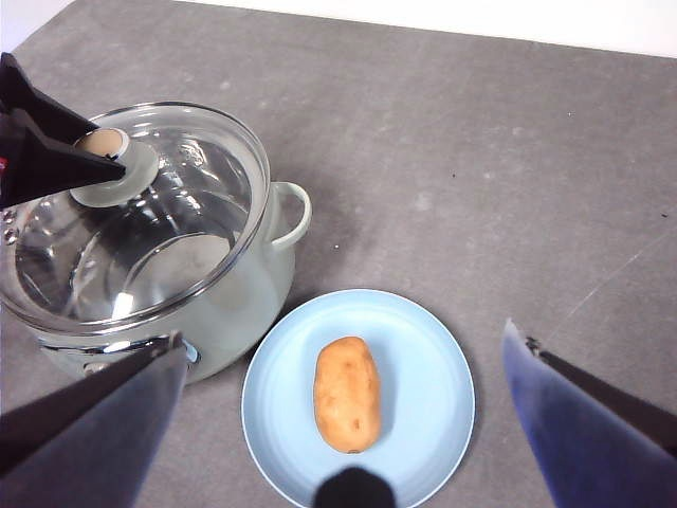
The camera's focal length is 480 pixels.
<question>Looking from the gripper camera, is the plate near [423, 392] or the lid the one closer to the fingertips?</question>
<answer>The plate</answer>
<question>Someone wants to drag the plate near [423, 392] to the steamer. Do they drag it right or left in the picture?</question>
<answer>Left</answer>
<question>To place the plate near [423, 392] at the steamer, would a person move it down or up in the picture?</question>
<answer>Up</answer>
